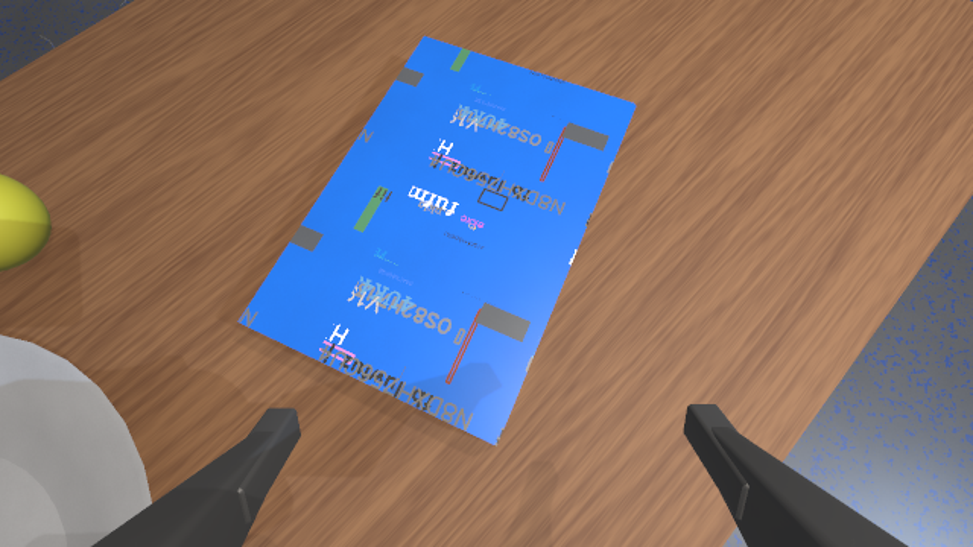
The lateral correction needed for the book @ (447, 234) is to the left.
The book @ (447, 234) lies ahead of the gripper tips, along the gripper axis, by 10 cm.
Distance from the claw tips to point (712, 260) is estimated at 15 cm.
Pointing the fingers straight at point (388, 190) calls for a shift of 5 cm left and 4 cm up.
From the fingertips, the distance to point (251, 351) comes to 14 cm.
